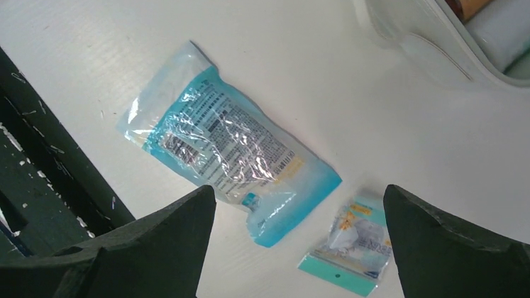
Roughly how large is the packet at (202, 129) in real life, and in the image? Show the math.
Physical span ≈ 17.0 cm
Edge pixels: (149, 82), (302, 218)
Span in pixels = √((302 - 149)² + (218 - 82)²) = 205 px
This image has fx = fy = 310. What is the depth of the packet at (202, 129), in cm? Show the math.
Distance from the camera = focal length · physical span / span in pixels = 310 · 17.0 / 205 = 25.7 cm
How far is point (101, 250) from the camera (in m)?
0.072
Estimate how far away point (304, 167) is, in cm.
25.9
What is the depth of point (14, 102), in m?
0.254
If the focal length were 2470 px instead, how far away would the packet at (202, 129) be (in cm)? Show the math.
Distance from the camera = focal length · physical span / span in pixels = 2470 · 17.0 / 205 = 204.8 cm
